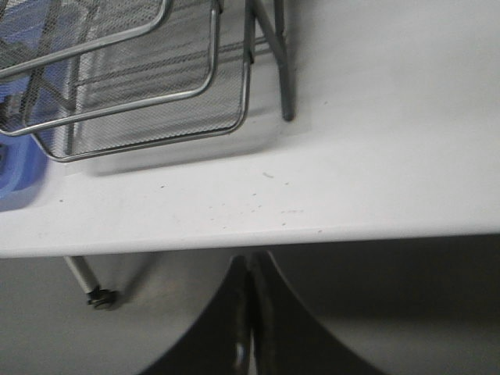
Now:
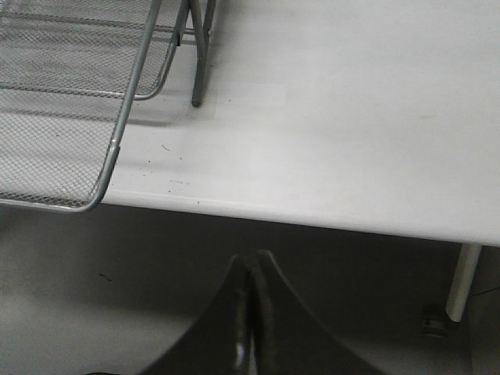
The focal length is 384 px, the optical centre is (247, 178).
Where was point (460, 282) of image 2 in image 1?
out of view
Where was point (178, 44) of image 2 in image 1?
[252, 60]
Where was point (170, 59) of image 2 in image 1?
[248, 79]
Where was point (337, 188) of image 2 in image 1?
[493, 179]
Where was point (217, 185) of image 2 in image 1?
[335, 206]
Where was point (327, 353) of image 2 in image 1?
on the gripper
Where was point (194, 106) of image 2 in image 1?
[287, 120]
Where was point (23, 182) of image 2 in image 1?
[143, 241]
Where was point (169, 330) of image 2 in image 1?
hidden
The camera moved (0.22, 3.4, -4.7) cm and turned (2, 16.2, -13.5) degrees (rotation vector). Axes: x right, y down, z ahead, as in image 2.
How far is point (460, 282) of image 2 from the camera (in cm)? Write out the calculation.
Match in image 1: out of view, so can't triangulate
Estimated depth: about 77.7 cm
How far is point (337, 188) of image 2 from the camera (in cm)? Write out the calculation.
Match in image 1: (493, 179)
Lens distortion: small
Corrected for the turn = (493, 179) rotated by (-2, -16.2, 13.5) degrees = (354, 230)
Disparity in y = 230 - 188 = 42 px
Pixels from centre = 230 - 178 = 52 px
Depth = (focal length * move down - pixels from centre * move ahead) / disparity = (384 * 3.4 - 52 * (-4.7)) / 42 = (1305.6 - (-244.4)) / 42 = 1550 / 42 = 36.9 cm
